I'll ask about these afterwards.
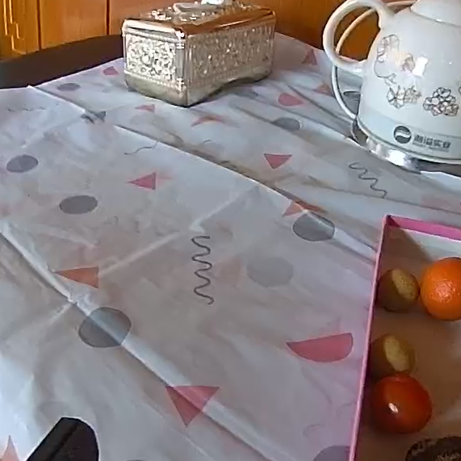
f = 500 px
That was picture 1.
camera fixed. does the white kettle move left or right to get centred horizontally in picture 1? left
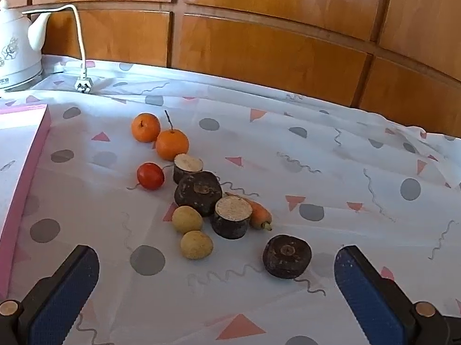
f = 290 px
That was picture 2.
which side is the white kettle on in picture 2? left
